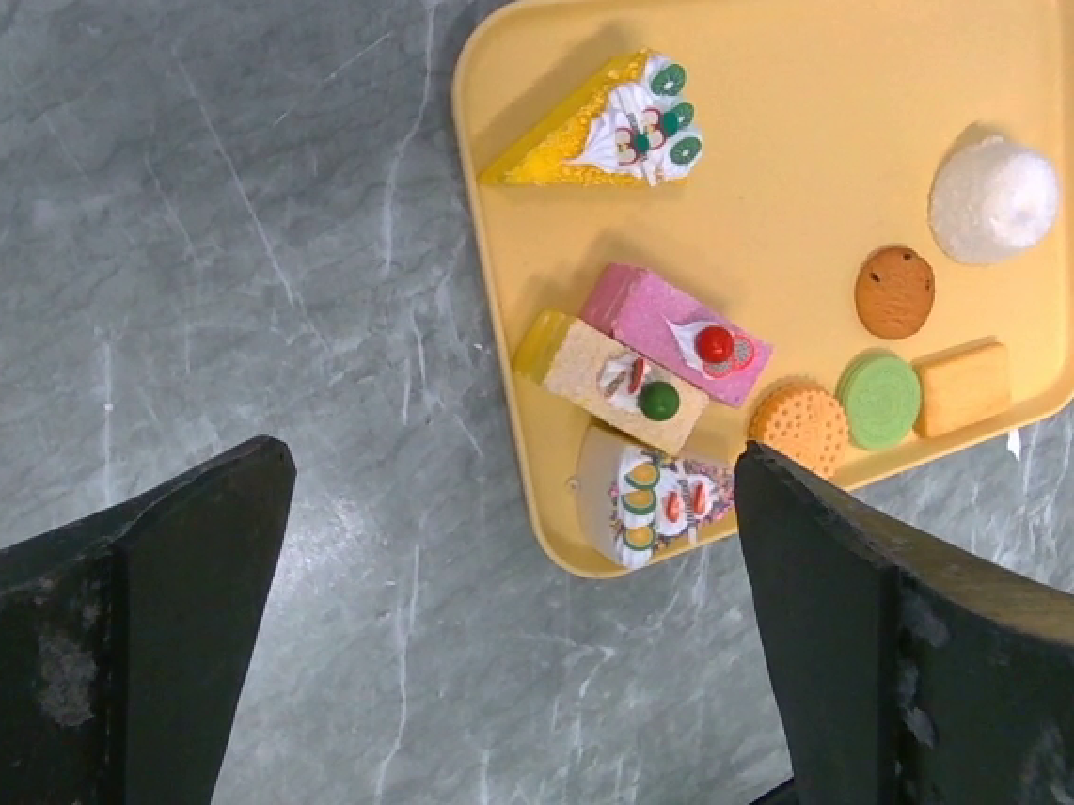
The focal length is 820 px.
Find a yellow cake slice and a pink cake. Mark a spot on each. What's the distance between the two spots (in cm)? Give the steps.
Yellow cake slice: at (617, 138), depth ≈ 27.0 cm
Pink cake: at (640, 311), depth ≈ 28.9 cm
Offset across the image ≈ 5.7 cm
Depth offset = 28.9 - 27.0 = 1.9 cm
Total distance = √(offset across the image² + depth offset²) = √(5.7² + 1.9²) = 6.0 cm
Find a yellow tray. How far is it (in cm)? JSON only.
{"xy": [851, 61], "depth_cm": 34.3}
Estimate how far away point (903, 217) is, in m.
0.367
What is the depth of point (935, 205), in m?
0.368
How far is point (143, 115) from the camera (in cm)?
25.5
